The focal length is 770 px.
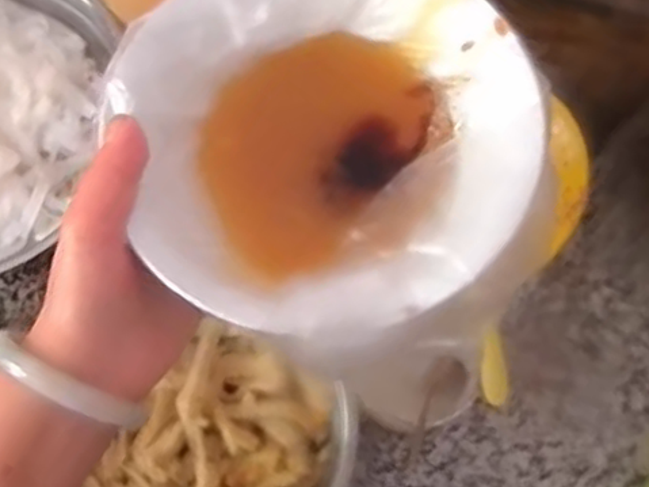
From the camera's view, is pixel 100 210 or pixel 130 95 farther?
pixel 130 95

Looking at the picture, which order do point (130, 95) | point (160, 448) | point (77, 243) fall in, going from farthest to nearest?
point (160, 448) > point (130, 95) > point (77, 243)

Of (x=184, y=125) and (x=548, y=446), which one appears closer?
(x=184, y=125)

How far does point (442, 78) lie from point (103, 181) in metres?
0.169

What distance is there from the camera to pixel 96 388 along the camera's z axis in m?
0.323

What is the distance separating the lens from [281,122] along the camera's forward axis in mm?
378

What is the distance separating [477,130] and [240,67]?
0.392ft

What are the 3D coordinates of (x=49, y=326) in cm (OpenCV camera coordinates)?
(-11.4, 3.4, 31.9)

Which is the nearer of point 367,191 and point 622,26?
point 367,191

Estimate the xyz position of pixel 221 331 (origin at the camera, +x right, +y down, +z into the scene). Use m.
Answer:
(-0.073, 0.062, 0.547)

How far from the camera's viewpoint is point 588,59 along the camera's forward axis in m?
0.474

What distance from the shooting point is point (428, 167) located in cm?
35.8

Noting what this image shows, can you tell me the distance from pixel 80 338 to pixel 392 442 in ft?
0.916

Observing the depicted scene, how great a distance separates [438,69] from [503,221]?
93mm

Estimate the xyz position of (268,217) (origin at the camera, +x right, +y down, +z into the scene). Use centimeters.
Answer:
(-2.7, -1.3, 36.6)

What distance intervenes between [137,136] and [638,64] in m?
0.326

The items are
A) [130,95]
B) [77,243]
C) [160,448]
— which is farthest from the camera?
[160,448]

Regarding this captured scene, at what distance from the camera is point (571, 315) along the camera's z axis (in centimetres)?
59.3

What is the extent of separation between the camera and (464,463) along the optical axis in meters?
0.540

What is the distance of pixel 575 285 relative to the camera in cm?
60.4

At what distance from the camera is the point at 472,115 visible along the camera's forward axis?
362mm

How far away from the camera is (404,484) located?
535 millimetres

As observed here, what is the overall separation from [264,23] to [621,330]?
359 mm
